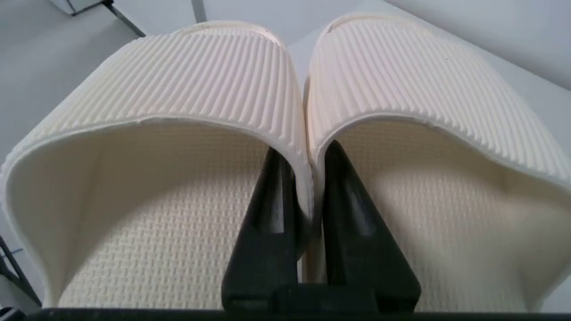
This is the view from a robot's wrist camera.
Pixel (169, 27) or pixel (429, 20): which one is nearer the camera? Reply in plain English.
For pixel (169, 27) versus pixel (429, 20), closer to the camera is pixel (429, 20).

In this picture, how far from the camera is pixel (492, 55)? Reply in plain English.
In this image, the depth of pixel (492, 55) is roughly 0.391 meters.

Estimate the distance between the camera and pixel (547, 78). Reply in plain English.
Measured from the camera, pixel (547, 78) is 0.363 meters away.

Calculate the distance from pixel (547, 78) to pixel (169, 27). Reply in plain English.
Pixel (169, 27) lies at a distance from pixel (547, 78) of about 1.310 meters.

